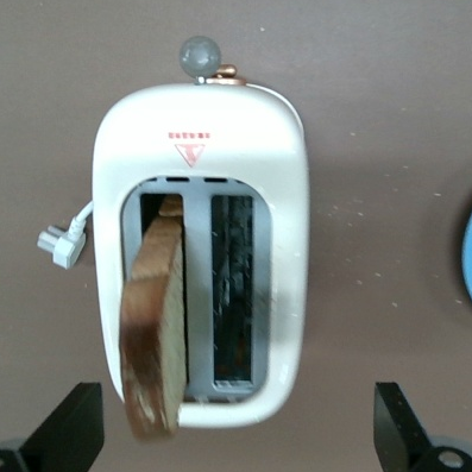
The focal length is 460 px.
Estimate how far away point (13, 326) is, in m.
0.470
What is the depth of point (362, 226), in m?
0.435
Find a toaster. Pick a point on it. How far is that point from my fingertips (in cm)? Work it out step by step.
Where the fingertips would meet: at (239, 391), depth ≈ 16.4 cm
Toaster: at (215, 140), depth ≈ 25.6 cm
Forward = object depth - fingertip depth = 25.6 - 16.4 = 9.2 cm
Right of the fingertips ≈ -1.9 cm
Down from the fingertips ≈ -10.5 cm
Total distance = √(forward² + right² + down²) = √(9.2² + (-1.9)² + (-10.5)²) = 14.1 cm
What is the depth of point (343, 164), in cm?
42.1
